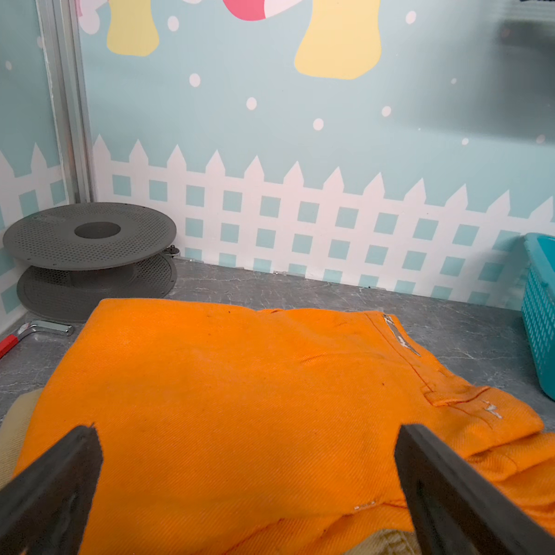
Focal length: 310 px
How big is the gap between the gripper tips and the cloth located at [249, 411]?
Around 0.126 m.
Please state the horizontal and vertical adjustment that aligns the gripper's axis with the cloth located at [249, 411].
0.005 m to the right, 0.090 m down.
